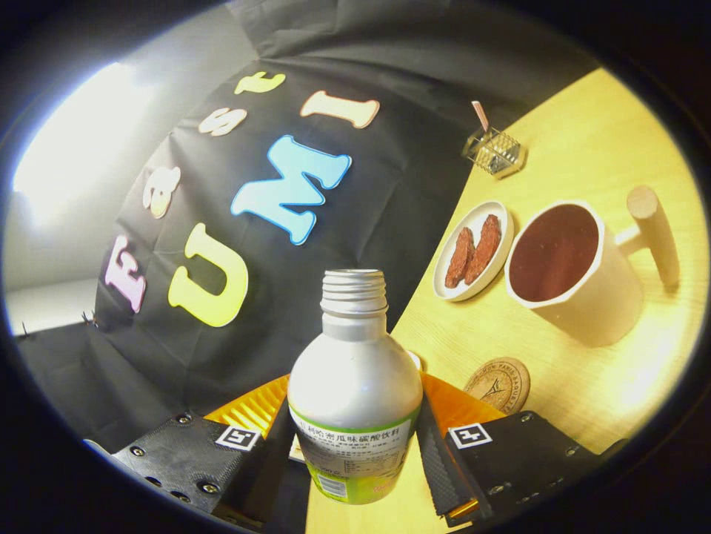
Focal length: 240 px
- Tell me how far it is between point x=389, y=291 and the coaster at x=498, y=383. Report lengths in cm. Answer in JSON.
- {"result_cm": 47.0}
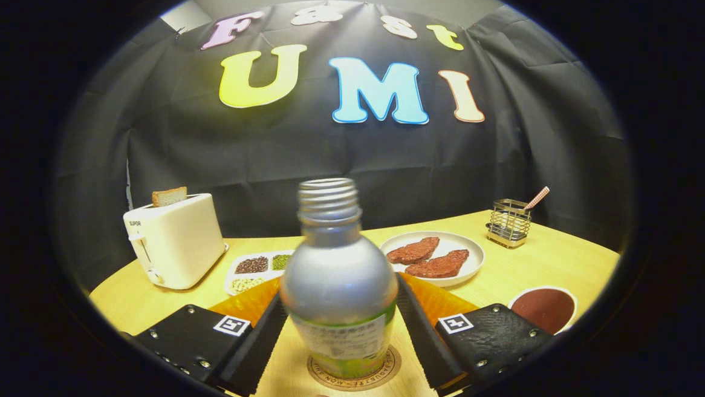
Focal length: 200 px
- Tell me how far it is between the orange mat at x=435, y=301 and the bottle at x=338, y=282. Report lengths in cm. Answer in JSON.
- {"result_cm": 6.4}
